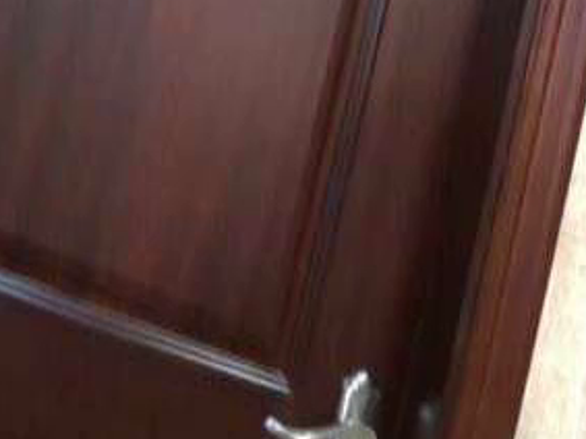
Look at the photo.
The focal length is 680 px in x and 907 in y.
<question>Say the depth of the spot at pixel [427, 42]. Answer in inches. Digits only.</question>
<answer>29.0</answer>
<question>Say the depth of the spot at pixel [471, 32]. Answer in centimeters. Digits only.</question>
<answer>74.6</answer>
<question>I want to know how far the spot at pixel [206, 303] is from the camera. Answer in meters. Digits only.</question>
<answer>0.686</answer>
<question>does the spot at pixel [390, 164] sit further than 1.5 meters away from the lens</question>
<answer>no</answer>
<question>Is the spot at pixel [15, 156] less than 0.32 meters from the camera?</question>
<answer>no</answer>
